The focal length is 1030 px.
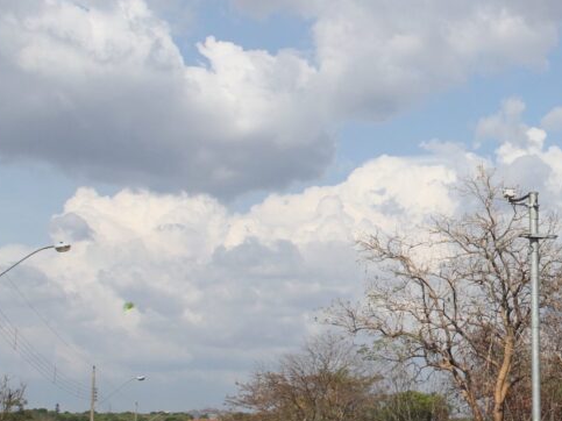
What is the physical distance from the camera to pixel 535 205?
53.9 feet

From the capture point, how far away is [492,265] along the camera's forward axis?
92.7ft

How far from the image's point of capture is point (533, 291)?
51.7ft

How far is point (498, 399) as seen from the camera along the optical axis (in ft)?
89.5

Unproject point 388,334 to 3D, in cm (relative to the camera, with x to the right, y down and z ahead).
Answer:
(305, 354, 2929)

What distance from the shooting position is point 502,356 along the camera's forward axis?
93.8 ft

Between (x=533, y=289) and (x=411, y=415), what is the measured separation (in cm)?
3714

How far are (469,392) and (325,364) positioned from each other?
2878 cm

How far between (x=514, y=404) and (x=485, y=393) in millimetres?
3207

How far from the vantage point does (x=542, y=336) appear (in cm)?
2571

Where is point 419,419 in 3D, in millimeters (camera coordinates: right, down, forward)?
(6966, 10555, 51519)

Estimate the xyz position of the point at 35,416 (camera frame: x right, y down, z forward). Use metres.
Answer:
(-16.24, 13.89, 71.88)

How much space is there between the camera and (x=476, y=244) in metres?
28.5

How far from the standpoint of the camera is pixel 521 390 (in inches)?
1214

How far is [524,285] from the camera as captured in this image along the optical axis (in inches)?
1084
